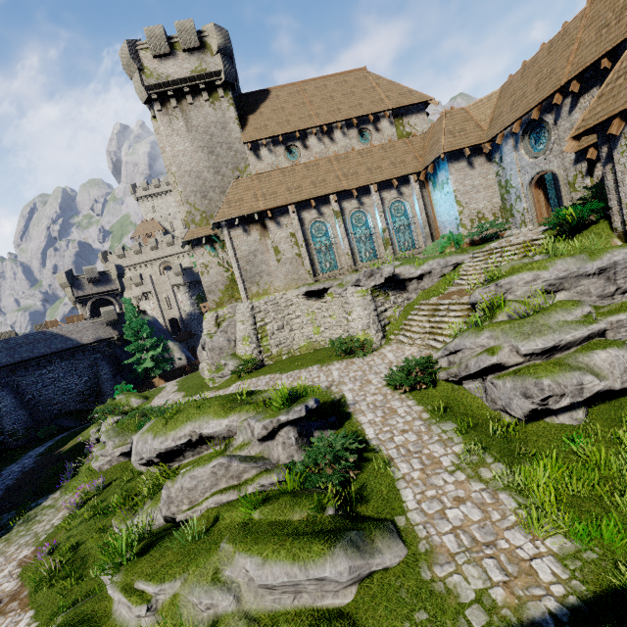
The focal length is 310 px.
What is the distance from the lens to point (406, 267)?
60.3 ft

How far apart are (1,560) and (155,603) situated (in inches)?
491

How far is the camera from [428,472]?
7309 mm

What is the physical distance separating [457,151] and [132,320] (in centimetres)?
3397

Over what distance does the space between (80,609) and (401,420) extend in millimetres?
8800

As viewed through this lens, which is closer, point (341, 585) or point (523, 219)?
point (341, 585)

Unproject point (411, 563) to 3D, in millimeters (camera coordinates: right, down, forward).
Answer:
(1688, 4292, 5375)

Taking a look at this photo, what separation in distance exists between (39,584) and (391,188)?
26.0 m

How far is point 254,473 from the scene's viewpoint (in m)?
8.48

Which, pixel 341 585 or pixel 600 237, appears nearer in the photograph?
pixel 341 585

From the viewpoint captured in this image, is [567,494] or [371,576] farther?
[567,494]

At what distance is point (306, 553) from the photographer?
5020mm

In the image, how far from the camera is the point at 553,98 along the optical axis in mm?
15125

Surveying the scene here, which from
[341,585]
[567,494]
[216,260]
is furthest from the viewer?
[216,260]

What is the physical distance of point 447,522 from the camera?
5.96 meters

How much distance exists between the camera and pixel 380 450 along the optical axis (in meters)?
8.55

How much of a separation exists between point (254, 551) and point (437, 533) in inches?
131

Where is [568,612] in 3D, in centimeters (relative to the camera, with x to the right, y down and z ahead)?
(343, 403, 422)

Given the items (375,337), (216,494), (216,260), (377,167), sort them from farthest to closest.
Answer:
(216,260) → (377,167) → (375,337) → (216,494)

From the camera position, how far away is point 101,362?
36.0 metres

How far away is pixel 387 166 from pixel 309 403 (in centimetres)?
1983

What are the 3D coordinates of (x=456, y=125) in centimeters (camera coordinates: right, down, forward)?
(927, -1220, 2039)

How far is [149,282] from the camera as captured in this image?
5412cm
